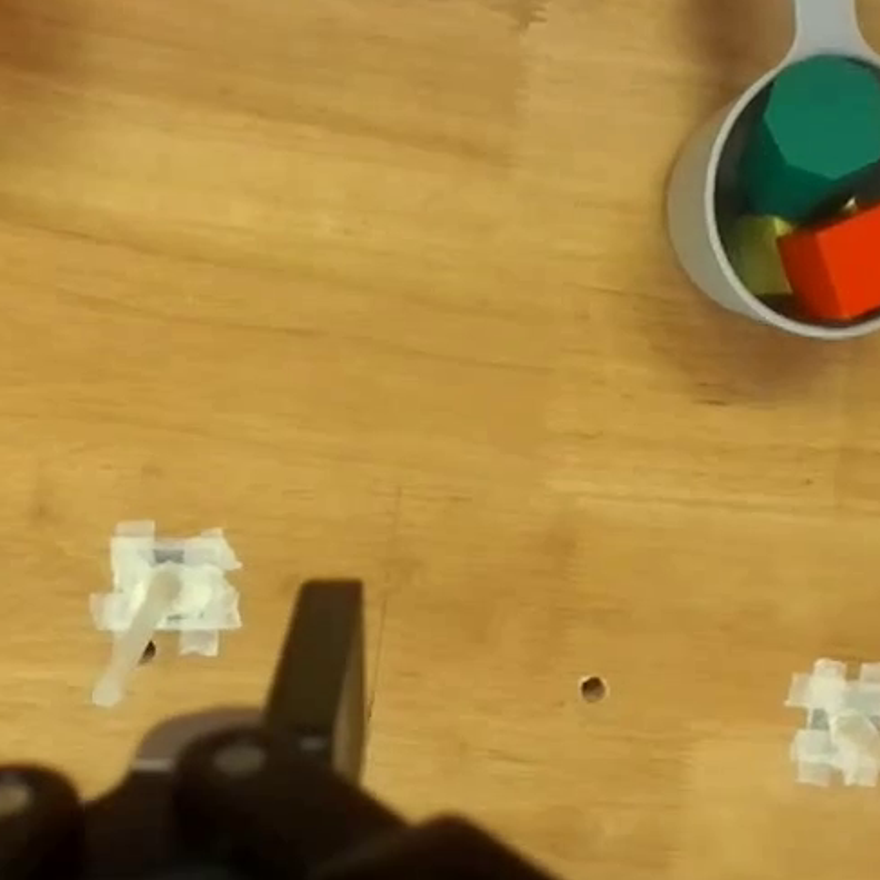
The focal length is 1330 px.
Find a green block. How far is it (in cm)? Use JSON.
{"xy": [828, 116], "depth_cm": 39.5}
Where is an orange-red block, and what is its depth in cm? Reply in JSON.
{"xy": [860, 261], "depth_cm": 40.4}
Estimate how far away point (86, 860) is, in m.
0.109
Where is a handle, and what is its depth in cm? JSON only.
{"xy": [828, 29], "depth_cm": 40.2}
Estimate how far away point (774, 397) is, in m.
0.477
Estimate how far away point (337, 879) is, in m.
0.093
